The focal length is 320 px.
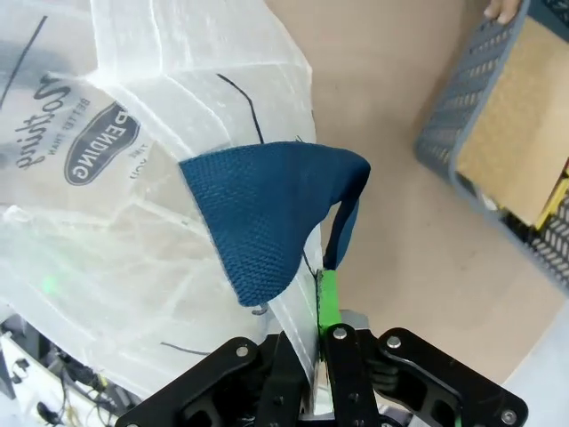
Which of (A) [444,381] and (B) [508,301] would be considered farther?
(B) [508,301]

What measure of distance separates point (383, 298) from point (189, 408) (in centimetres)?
38.7

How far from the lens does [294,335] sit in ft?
0.341

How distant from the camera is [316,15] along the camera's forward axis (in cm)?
36.0

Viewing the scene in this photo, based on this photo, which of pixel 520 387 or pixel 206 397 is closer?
pixel 206 397

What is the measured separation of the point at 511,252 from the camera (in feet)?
1.219

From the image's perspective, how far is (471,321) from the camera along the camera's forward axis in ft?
1.314

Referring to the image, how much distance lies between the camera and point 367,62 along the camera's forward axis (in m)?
0.363

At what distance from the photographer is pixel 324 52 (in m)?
0.373

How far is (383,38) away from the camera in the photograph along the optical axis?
0.350 metres

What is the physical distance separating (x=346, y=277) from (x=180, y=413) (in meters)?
0.372

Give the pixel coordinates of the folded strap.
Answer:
(266, 213)

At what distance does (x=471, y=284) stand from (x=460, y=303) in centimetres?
3.2

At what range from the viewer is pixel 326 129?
0.394m

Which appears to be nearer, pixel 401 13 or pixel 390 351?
pixel 390 351

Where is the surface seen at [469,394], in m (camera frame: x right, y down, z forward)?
(0.054, 0.049, 0.072)

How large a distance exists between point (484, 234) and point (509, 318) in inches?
5.71

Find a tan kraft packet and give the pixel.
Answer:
[516,124]

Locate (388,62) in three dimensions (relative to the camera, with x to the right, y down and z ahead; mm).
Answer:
(136, -200, 357)
